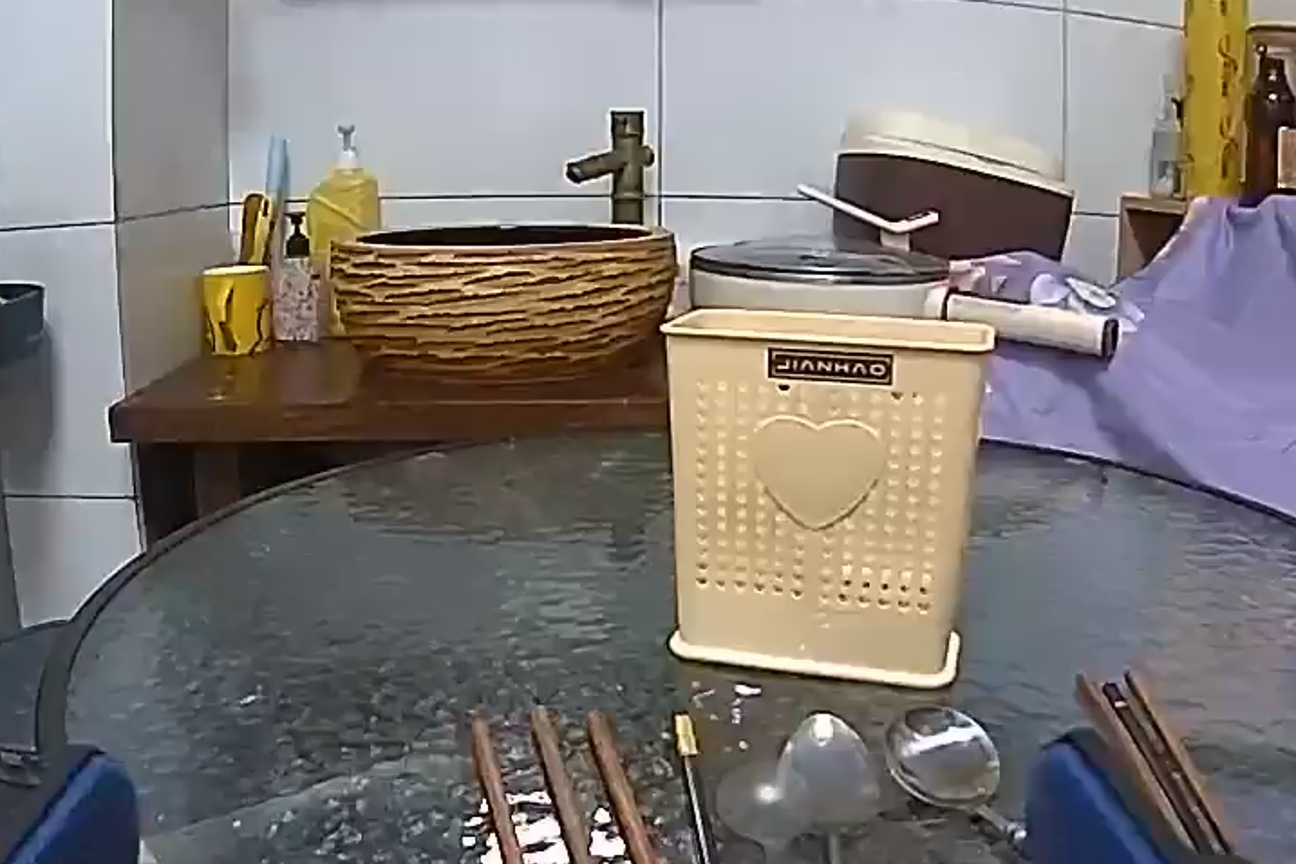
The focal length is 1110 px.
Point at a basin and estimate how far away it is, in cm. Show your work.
Location: (499, 293)
Opposite edges: (333, 307), (670, 299)
Span in the image = sqrt((670 - 333)**2 + (307 - 299)**2) = 337 px
Real span ~ 36.0 cm
Distance from the camera = focal length * real span / span in the image = 1110 * 36.0 / 337 = 118.6 cm
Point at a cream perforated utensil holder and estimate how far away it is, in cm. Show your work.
Location: (828, 487)
Opposite edges: (674, 485), (968, 506)
Span in the image = sqrt((968 - 674)**2 + (506 - 485)**2) = 295 px
Real span ~ 13.2 cm
Distance from the camera = focal length * real span / span in the image = 1110 * 13.2 / 295 = 49.7 cm
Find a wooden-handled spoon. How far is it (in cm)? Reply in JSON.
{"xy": [951, 767], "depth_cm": 38.7}
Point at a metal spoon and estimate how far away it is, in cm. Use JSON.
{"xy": [825, 854], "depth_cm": 36.2}
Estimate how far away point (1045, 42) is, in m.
1.463
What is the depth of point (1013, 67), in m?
1.473
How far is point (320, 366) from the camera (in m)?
1.259
